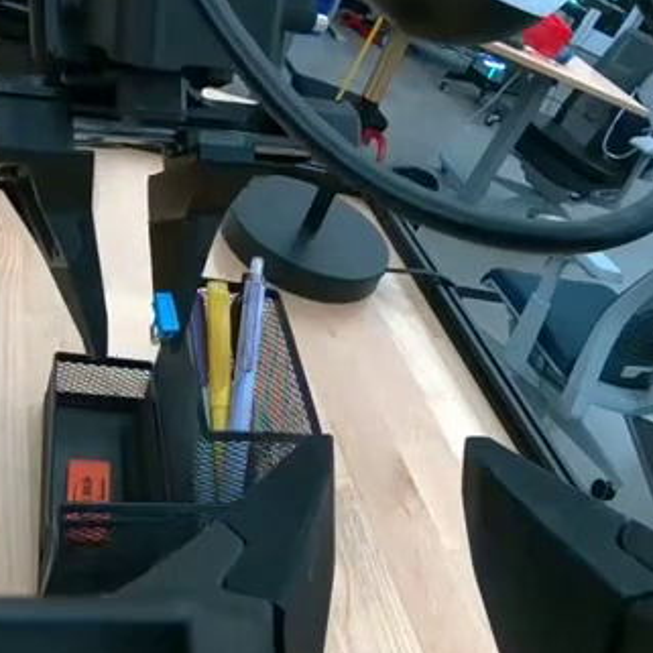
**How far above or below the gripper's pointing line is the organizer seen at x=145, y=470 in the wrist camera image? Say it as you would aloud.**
Down by twelve centimetres

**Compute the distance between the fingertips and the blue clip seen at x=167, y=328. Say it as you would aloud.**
Sixteen centimetres

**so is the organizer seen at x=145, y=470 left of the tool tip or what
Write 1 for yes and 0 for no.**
1

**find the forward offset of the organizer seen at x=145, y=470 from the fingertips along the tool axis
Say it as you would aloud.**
Twenty centimetres

